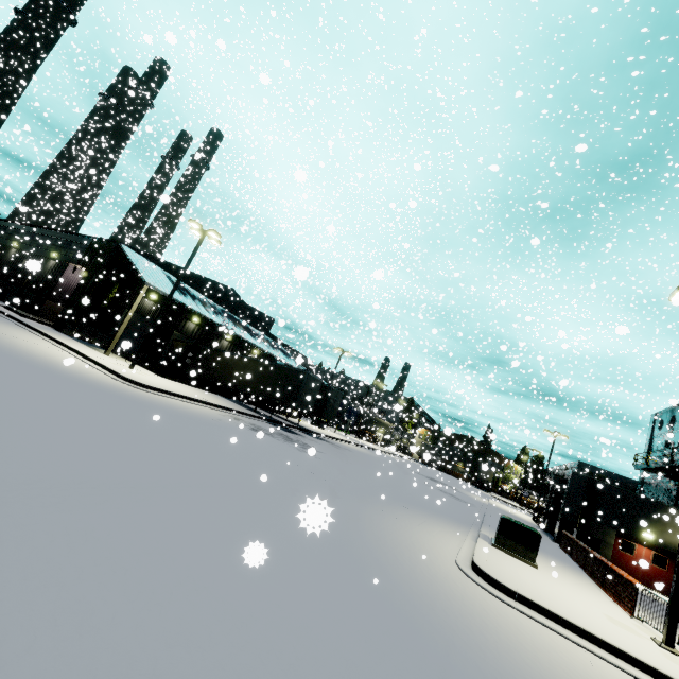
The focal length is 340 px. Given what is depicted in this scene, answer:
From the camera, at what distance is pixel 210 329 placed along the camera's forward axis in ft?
118

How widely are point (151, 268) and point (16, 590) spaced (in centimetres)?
2820

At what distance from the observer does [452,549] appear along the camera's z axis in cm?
1065

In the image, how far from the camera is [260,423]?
2262 cm

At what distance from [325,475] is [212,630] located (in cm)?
1093

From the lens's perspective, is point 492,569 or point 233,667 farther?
point 492,569

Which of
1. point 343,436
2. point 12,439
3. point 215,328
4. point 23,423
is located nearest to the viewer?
point 12,439

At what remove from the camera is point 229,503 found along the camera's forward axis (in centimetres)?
678

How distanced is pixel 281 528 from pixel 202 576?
8.78ft

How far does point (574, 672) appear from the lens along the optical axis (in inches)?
226

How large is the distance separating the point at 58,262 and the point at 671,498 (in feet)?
179

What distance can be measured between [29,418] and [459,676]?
862 centimetres

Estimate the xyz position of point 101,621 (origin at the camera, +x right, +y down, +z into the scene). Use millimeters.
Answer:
(-2068, 2445, 2947)

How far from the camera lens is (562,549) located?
20375mm

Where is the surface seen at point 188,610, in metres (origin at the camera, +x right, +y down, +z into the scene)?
(-1.55, 2.79, 3.49)

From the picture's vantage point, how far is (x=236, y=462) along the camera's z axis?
10203 millimetres

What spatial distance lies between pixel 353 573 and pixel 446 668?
1.99 meters

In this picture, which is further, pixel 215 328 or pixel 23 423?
pixel 215 328

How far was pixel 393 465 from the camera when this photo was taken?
1380 inches

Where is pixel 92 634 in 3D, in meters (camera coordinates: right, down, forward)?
(-2.03, 2.43, 2.79)

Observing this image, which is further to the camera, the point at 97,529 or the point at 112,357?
the point at 112,357

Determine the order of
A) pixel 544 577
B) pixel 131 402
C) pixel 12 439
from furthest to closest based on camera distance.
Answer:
pixel 131 402
pixel 544 577
pixel 12 439

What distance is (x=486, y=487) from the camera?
73.9m
